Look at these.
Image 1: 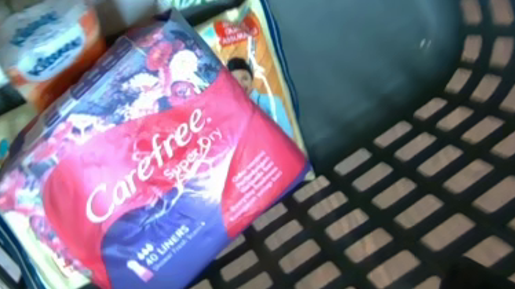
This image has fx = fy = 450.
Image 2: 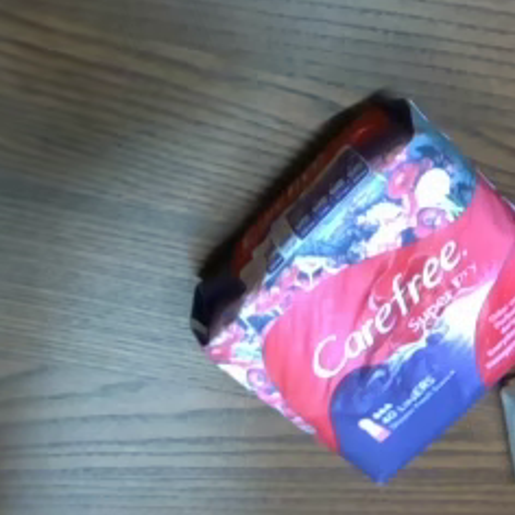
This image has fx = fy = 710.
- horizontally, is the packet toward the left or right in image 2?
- right
